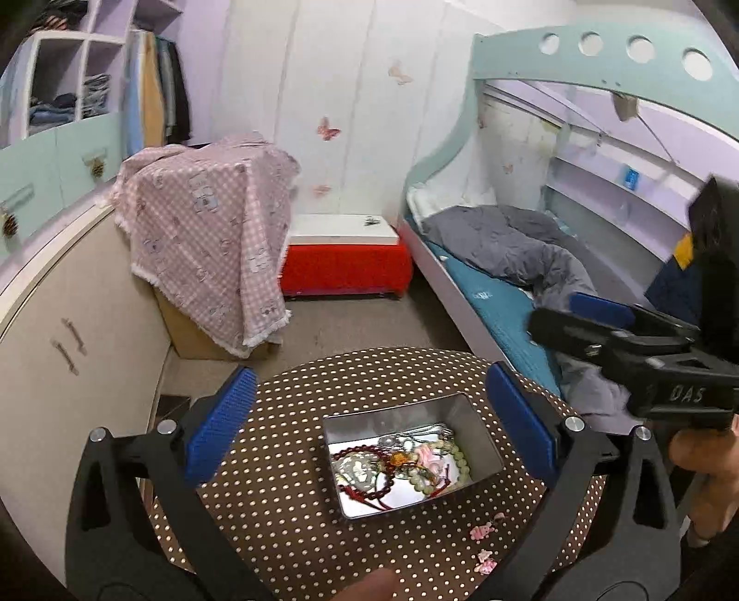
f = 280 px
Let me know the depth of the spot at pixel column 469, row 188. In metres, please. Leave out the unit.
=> 1.71
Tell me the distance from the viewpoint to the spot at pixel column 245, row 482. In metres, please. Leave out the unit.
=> 0.21
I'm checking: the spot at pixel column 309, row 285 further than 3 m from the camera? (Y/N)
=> N.
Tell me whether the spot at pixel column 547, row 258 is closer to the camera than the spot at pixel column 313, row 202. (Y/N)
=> Y.
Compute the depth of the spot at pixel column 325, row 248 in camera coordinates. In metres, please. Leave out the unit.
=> 1.36
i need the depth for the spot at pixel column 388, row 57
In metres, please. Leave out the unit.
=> 1.15
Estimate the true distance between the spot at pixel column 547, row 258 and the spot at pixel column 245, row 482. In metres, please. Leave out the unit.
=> 1.17
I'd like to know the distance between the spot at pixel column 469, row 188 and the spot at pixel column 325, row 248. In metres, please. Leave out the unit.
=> 1.03
